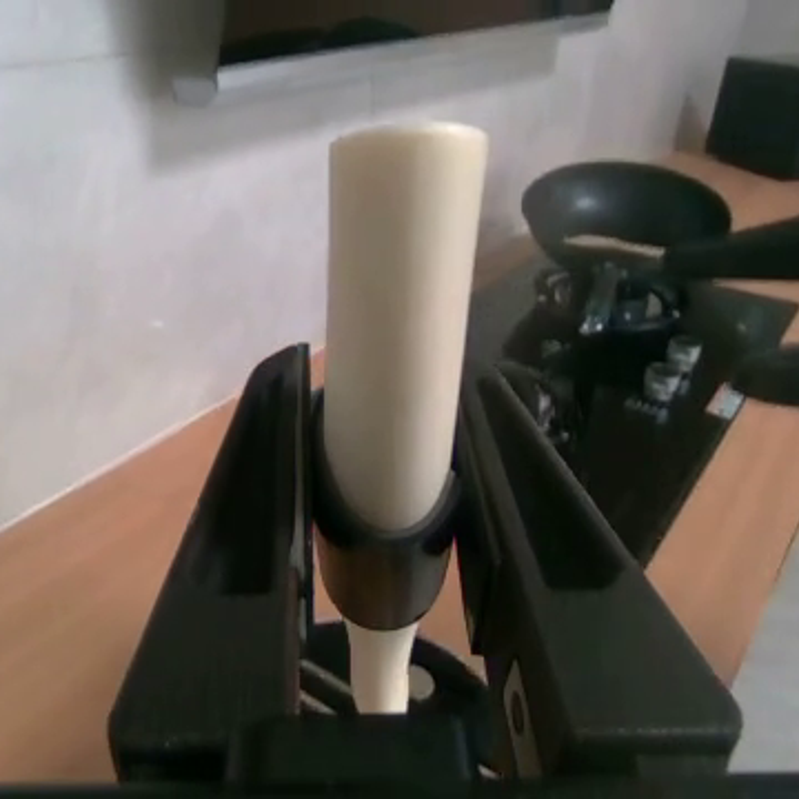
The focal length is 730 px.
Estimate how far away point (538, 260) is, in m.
1.08
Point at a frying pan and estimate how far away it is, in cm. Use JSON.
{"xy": [626, 209], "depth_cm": 104.1}
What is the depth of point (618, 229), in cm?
104.1
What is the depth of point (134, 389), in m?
0.74
